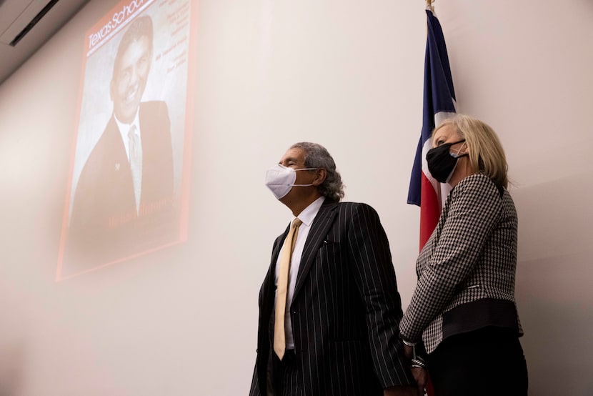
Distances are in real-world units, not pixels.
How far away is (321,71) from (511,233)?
1757 millimetres

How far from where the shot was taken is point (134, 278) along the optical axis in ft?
12.1

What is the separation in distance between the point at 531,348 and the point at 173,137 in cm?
263

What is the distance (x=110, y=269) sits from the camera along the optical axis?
3955mm

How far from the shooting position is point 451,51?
2523 mm

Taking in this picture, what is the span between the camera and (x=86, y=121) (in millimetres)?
4848

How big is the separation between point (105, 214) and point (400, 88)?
2514 mm

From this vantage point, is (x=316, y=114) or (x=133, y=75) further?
(x=133, y=75)

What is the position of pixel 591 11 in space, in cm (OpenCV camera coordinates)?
(105, -66, 209)

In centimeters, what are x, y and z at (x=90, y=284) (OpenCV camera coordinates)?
(-144, 60, 411)

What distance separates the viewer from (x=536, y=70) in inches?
85.9

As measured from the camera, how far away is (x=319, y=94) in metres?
3.05

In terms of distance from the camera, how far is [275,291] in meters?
2.04

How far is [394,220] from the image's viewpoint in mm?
2490

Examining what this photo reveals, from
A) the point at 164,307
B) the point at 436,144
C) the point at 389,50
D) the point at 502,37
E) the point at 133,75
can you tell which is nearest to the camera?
the point at 436,144

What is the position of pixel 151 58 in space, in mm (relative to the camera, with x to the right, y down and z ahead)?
(-1072, -1030, 4344)

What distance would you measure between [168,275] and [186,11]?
1937 millimetres

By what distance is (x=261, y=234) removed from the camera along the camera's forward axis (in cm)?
306

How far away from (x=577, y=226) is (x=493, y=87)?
2.19 feet

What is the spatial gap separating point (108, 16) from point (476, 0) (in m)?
3.63

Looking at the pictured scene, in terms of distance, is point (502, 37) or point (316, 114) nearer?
point (502, 37)

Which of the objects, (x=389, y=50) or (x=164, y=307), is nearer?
(x=389, y=50)

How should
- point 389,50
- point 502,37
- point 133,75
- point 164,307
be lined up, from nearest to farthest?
point 502,37 → point 389,50 → point 164,307 → point 133,75
